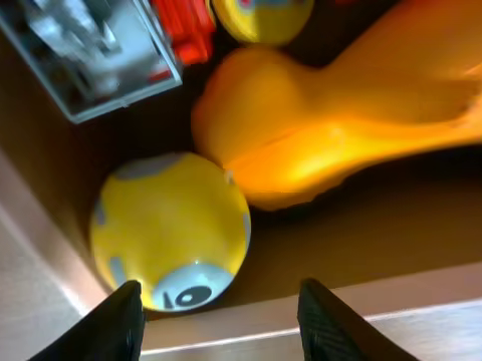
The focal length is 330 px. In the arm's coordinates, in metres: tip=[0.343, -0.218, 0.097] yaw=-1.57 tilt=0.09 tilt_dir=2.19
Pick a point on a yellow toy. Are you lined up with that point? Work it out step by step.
Yellow toy: at (170, 221)
Where the gripper would land: (224, 254)
Offset right in the picture ≈ -0.019 m
Offset up in the picture ≈ 0.011 m
Picture right, in the arm's axes = (cos(yaw), sin(yaw)) = (cos(-1.57), sin(-1.57)) = (0.001, -1.000)
Picture up, in the arm's axes = (-sin(yaw), cos(yaw)) = (1.000, 0.001)
Move = offset right × picture right + offset up × picture up = -0.019 × (0.001, -1.000) + 0.011 × (1.000, 0.001) = (0.011, 0.019) m
Target = tip + move = (0.343, -0.218) + (0.011, 0.019) = (0.354, -0.199) m
Distance to move = √(0.011² + 0.019²) = 0.022 m
Lined up (within 0.02 m)? 0.022 ≥ 0.02, so no
